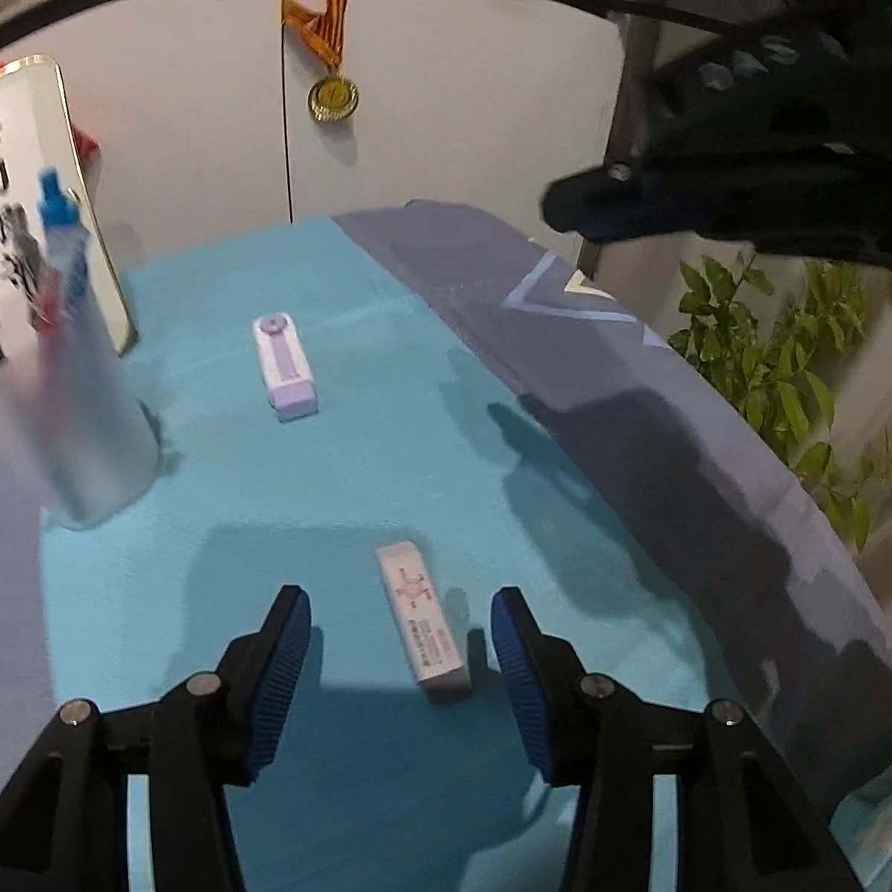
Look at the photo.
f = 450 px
**Question:** What does the white eraser measure across, in cm?
**Answer:** 1.6 centimeters

**Question:** In terms of depth, which comes first from the camera: the turquoise mat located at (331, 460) or the frosted pen cup?
**Answer:** The frosted pen cup

